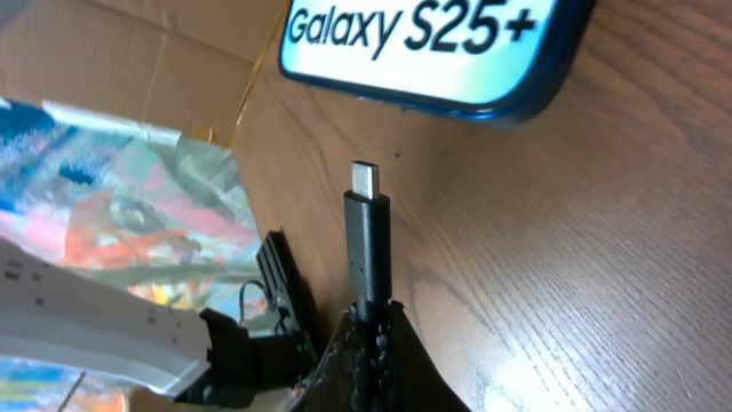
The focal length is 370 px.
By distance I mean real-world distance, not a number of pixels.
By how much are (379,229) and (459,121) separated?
29.1 centimetres

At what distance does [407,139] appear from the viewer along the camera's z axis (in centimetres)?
40.0

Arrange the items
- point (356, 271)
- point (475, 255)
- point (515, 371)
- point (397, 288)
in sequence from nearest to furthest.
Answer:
1. point (356, 271)
2. point (515, 371)
3. point (475, 255)
4. point (397, 288)

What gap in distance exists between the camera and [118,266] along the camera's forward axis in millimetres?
986

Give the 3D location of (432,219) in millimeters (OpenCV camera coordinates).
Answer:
(68, 14, 358)

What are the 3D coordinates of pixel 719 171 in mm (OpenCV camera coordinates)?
(198, -18, 204)

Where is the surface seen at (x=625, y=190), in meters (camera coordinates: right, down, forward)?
(0.169, -0.009, 0.238)

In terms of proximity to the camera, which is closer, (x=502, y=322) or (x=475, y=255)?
(x=502, y=322)

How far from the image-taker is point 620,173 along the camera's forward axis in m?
0.241

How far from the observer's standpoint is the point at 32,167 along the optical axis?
0.755 m

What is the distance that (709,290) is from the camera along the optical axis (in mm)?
201

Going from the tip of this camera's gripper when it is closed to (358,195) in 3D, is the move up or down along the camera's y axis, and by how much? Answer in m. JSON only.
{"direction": "up", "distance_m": 0.037}

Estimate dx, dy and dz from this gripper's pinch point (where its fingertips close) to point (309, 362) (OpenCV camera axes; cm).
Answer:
(-6.3, 15.2, 34.3)

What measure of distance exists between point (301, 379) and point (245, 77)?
609 millimetres

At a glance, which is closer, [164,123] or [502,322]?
[502,322]

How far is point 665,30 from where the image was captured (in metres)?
0.233

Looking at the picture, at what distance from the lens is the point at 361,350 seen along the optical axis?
0.246 feet

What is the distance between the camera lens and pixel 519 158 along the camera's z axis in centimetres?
29.7

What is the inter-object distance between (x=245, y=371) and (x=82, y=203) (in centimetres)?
71.8

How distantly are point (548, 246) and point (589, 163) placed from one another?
0.065m

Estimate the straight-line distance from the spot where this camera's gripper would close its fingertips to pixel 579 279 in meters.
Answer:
0.216

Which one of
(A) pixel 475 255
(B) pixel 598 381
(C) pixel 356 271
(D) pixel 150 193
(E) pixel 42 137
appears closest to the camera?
(C) pixel 356 271

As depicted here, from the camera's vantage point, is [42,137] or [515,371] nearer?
[515,371]

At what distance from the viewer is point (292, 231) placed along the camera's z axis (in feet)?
1.862

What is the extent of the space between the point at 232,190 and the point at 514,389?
0.842 m

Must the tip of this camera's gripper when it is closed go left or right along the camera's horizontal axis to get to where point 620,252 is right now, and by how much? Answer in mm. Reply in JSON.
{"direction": "right", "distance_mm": 165}

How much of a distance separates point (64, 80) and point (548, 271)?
81.9cm
